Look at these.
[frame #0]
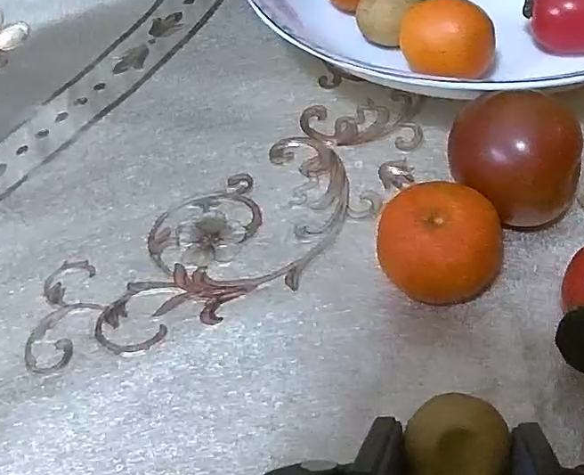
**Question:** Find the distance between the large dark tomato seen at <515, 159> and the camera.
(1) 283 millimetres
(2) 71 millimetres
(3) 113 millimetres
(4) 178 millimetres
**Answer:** 4

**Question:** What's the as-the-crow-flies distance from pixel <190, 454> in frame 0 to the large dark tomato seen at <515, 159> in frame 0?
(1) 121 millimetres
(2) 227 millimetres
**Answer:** 1

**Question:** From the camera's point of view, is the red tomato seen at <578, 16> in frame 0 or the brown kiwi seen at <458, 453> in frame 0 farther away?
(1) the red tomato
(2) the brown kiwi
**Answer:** 1

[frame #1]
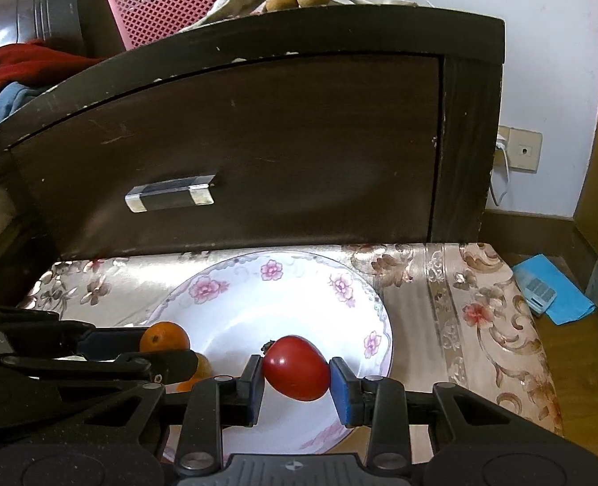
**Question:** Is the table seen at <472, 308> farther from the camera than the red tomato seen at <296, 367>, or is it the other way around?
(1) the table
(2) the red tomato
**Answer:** 1

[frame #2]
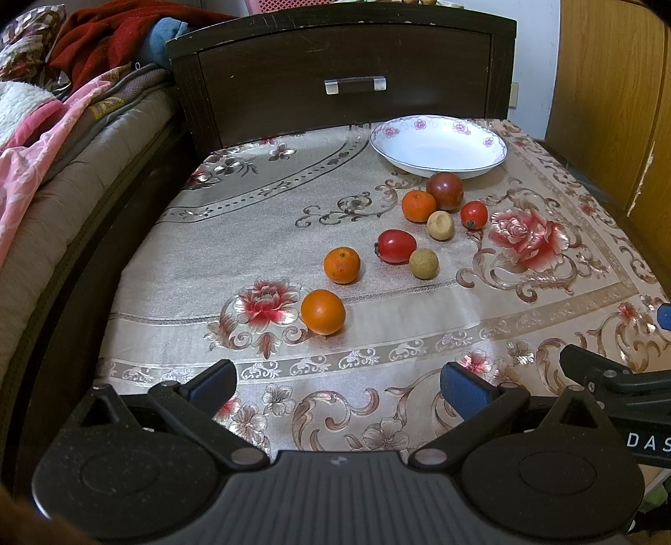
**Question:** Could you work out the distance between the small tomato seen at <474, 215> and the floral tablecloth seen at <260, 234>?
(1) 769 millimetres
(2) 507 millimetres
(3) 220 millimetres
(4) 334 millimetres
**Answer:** 3

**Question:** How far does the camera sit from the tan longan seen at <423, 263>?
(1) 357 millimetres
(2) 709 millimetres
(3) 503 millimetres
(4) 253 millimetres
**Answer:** 4

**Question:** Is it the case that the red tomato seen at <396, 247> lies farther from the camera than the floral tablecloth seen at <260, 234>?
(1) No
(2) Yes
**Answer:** 1

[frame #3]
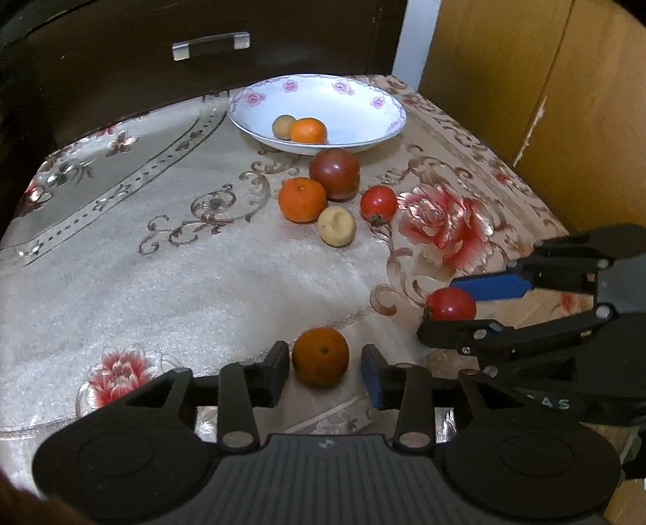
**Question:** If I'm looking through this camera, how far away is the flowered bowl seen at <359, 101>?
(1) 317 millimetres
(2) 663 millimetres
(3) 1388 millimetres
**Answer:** 1

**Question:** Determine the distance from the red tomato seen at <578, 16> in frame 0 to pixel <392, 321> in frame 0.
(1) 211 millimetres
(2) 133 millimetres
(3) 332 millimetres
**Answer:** 2

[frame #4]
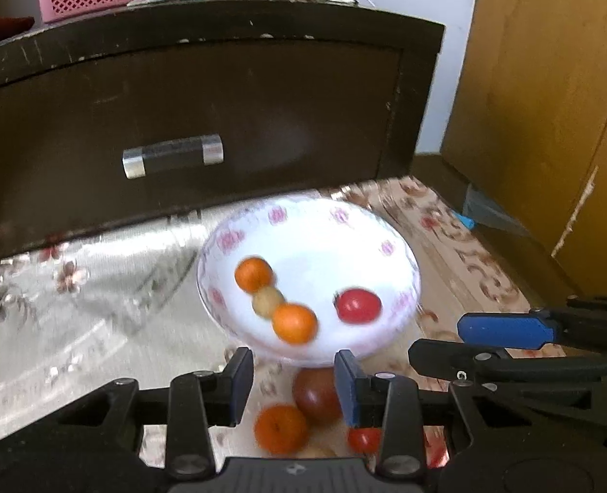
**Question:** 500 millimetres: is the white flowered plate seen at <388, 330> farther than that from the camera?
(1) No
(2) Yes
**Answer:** 1

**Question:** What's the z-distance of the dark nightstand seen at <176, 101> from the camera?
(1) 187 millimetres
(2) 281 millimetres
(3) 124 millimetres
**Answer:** 2

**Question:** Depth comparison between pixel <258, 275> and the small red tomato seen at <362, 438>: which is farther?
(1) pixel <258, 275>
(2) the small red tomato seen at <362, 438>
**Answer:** 1

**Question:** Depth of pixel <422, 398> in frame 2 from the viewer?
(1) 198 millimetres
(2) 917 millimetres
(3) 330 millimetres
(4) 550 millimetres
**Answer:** 1

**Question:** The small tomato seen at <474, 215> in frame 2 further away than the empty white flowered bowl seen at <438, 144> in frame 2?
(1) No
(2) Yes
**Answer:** 1

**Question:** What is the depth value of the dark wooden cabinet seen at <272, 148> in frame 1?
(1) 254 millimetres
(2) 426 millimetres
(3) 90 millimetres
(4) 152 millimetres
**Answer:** 1

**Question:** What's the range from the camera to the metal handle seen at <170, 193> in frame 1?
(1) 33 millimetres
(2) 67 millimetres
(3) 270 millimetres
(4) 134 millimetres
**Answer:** 3

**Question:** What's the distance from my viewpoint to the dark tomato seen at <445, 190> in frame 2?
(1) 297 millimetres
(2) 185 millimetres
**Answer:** 1

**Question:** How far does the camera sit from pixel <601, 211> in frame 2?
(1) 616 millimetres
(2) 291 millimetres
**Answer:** 2

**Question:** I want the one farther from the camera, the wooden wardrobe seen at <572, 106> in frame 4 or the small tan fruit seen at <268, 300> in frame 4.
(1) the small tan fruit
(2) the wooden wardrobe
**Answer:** 2

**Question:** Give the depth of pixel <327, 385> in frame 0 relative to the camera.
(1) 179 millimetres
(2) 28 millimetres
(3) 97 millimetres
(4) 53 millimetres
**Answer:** 1

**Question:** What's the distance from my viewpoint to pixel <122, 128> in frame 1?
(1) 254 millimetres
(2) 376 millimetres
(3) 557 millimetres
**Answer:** 1

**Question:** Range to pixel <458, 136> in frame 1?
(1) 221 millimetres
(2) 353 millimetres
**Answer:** 1

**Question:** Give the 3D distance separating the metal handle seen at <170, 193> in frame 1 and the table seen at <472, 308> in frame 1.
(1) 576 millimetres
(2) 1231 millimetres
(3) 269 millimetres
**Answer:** 3

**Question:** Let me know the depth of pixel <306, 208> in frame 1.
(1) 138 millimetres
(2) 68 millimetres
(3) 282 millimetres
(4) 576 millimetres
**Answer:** 3

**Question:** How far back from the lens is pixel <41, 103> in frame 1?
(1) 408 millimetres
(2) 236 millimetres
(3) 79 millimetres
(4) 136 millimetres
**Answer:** 2

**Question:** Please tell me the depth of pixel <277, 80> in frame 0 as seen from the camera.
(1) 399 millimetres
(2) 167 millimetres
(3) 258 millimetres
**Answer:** 3

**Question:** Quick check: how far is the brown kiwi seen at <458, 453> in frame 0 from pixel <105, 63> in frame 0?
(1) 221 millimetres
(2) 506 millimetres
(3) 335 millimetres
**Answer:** 1

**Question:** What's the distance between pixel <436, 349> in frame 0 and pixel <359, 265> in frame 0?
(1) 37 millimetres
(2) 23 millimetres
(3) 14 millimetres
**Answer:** 1

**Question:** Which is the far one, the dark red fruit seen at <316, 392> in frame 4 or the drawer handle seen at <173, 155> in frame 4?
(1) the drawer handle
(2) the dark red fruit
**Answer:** 1

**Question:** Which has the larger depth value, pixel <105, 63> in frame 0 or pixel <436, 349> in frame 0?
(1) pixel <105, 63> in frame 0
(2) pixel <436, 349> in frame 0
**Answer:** 1

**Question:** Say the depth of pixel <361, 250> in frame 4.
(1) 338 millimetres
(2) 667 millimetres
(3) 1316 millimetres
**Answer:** 1

